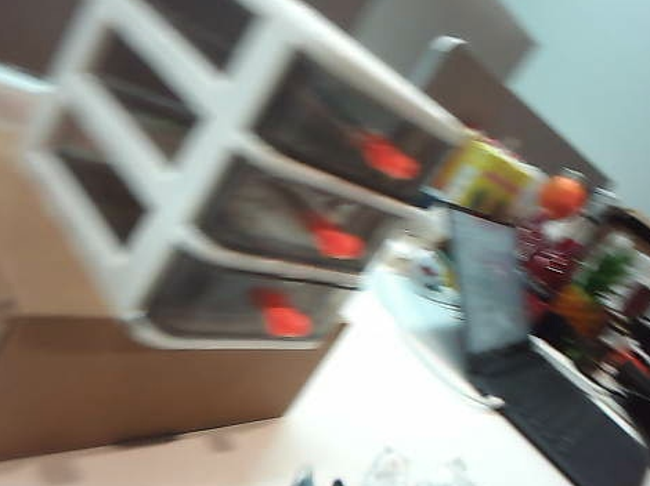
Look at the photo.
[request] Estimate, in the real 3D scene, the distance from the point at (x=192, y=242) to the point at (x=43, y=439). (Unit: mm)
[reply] 123 mm.
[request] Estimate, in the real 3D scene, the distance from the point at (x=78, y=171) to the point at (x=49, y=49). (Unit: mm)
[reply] 404 mm.
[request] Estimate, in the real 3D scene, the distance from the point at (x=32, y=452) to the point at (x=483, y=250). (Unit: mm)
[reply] 644 mm.
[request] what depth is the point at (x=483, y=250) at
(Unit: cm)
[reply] 84 cm.
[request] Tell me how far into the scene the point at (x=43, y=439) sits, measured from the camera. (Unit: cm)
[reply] 31 cm.
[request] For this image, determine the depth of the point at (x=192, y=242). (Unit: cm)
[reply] 28 cm.
